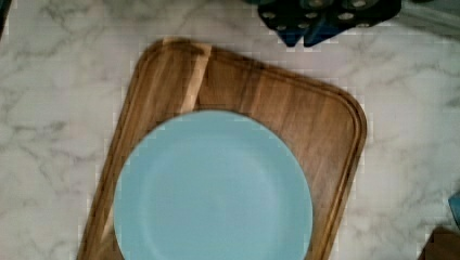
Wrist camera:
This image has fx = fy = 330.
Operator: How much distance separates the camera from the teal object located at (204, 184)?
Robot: approximately 44.2cm
